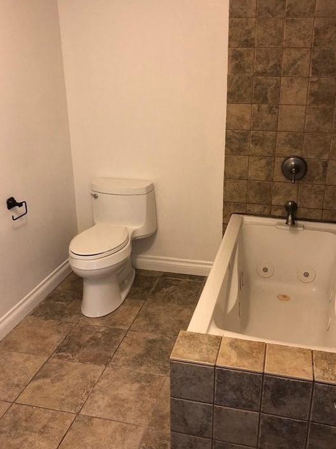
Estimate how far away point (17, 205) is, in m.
2.416
